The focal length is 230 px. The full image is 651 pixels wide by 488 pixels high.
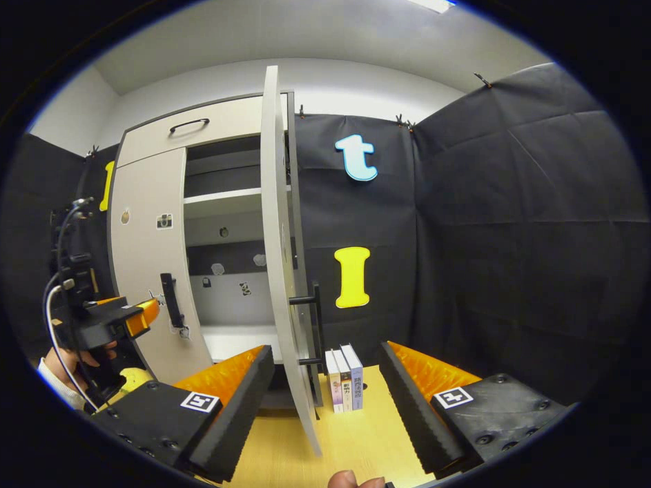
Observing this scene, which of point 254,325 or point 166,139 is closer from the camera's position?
point 166,139

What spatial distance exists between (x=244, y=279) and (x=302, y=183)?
1.585ft

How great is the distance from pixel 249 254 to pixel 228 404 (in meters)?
0.65

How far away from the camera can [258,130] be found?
1.312 ft

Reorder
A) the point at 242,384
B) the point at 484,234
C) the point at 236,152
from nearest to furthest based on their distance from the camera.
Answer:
1. the point at 242,384
2. the point at 236,152
3. the point at 484,234

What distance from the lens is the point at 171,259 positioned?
36.7 centimetres

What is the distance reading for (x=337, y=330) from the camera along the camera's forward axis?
0.91m

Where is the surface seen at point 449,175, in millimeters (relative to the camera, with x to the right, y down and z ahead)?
(497, -312, 747)

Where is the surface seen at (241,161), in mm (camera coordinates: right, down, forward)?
(-239, -269, 564)

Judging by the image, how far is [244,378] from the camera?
9.2 centimetres

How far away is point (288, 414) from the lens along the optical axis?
48.8 cm

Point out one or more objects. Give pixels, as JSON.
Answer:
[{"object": "wooden floor", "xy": [348, 435]}]

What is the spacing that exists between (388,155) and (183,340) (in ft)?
3.63

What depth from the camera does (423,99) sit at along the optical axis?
41.13 inches

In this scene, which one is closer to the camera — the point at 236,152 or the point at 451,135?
the point at 236,152

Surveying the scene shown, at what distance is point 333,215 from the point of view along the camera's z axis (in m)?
0.90

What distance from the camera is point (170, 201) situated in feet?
1.20

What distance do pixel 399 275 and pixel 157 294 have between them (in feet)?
3.00
